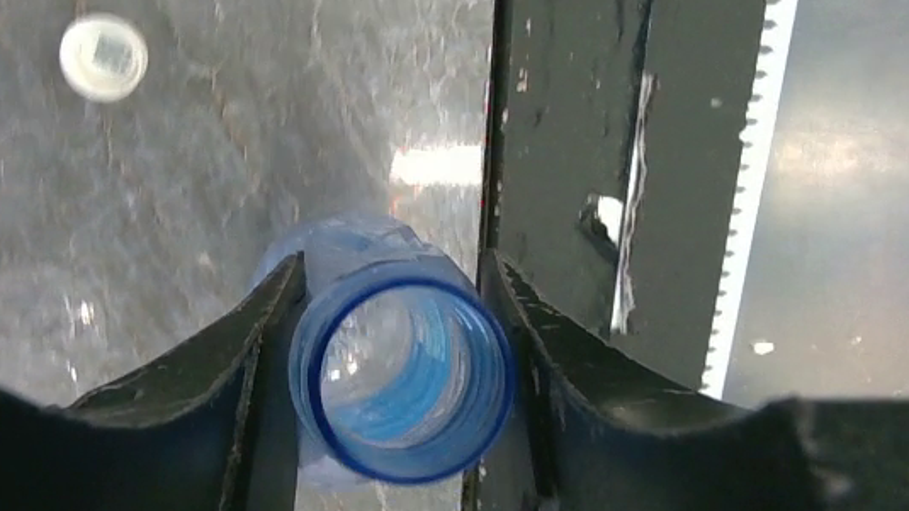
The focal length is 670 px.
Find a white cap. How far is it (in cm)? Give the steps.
Location: (102, 50)
Endpoints: (103, 14), (103, 101)
Apparent size = 101 − 14 = 87 px
Actual size ≈ 3.4 cm
Depth = focal length × actual size ÷ apparent size = 670 × 3.4 ÷ 87 = 26.2 cm
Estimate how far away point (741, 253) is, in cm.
32.4
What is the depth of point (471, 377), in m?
0.12
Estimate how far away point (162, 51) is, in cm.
26.6
